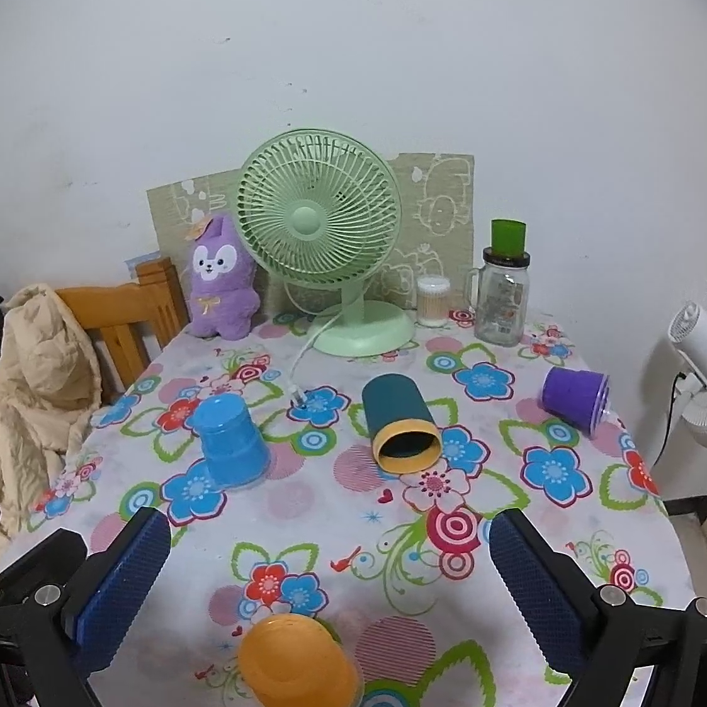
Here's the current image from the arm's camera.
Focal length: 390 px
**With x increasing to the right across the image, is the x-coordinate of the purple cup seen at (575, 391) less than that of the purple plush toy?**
no

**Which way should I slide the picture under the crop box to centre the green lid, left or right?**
left

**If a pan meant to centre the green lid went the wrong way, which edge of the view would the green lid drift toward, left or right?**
right

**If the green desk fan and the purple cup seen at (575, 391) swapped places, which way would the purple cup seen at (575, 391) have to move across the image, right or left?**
left

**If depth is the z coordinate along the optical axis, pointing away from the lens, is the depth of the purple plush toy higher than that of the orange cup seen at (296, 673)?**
yes

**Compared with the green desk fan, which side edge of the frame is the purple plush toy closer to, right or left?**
left

